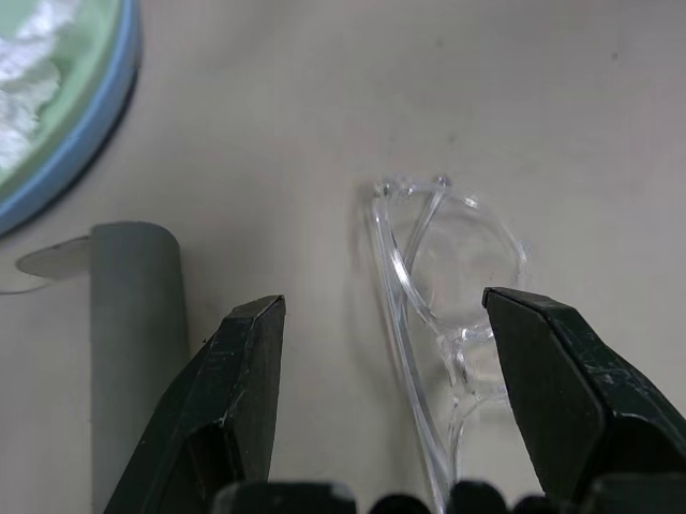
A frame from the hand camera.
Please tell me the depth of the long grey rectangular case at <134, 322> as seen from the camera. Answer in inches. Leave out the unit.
5.1
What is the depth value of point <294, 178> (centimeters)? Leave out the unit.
15.9
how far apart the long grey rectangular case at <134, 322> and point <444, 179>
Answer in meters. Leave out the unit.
0.112
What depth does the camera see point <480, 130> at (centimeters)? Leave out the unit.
14.9
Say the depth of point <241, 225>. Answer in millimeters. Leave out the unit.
158
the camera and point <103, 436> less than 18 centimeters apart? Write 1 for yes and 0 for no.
1
